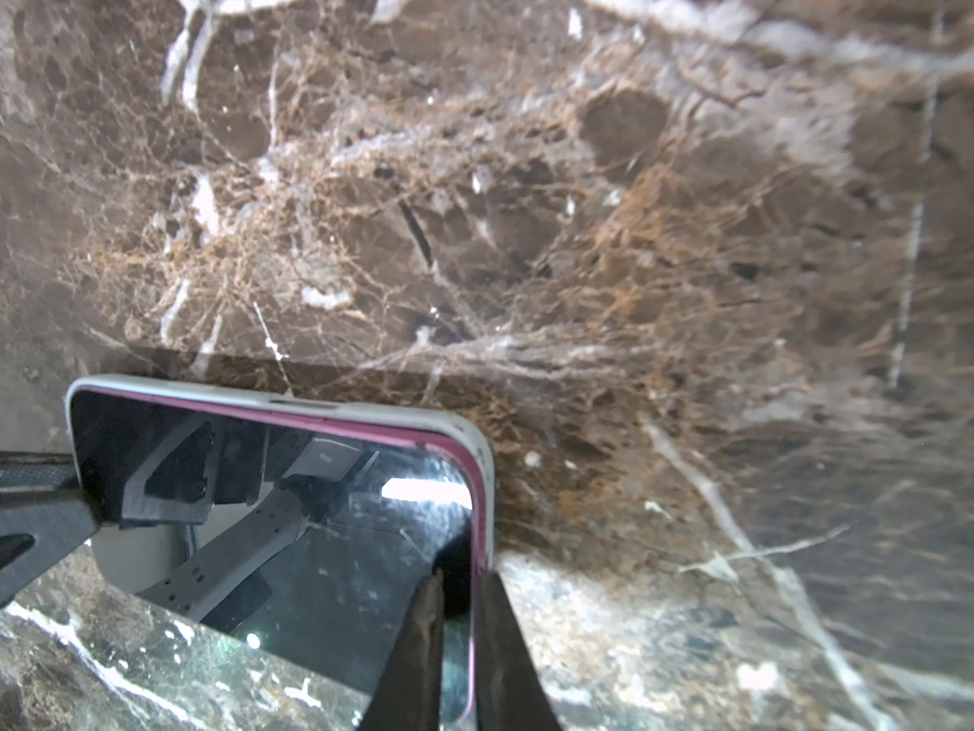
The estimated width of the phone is 0.08 m.
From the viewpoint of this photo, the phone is 0.11 m away.
